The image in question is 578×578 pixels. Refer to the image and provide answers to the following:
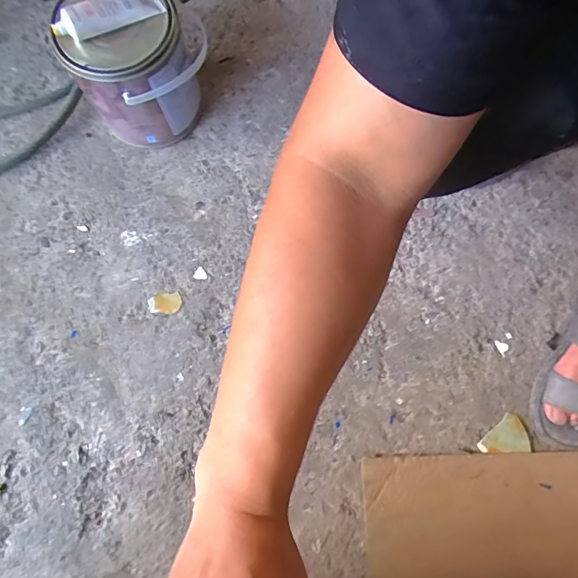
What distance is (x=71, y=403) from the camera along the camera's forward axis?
59.1 cm

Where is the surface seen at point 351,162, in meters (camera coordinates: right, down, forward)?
(0.034, -0.069, 0.225)

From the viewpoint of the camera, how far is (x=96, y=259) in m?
0.62

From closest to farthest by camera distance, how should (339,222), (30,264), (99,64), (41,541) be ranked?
(339,222), (99,64), (41,541), (30,264)

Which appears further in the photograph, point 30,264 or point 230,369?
point 30,264

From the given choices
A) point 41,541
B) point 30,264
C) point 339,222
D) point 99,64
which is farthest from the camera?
point 30,264

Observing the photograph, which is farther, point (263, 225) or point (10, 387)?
point (10, 387)

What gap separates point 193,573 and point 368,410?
40.5 cm

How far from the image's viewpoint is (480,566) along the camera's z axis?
560mm

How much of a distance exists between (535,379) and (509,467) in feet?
0.42

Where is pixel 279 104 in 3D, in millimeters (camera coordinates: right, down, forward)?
(-15, -303, 677)

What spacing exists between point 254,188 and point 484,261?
1.197 feet

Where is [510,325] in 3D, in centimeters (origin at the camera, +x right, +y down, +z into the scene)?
(32.2, 5.3, 61.3)

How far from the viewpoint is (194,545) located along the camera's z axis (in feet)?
0.77

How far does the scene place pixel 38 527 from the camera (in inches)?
22.15

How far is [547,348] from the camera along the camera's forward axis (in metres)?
0.61

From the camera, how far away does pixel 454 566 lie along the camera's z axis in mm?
559

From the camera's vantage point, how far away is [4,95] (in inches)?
25.97

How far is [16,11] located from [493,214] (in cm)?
85.7

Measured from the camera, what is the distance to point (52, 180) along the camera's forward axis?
0.64m

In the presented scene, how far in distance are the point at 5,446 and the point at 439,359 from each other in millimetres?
617

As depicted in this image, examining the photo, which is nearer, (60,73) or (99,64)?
(99,64)

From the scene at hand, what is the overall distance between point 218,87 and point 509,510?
0.76 metres
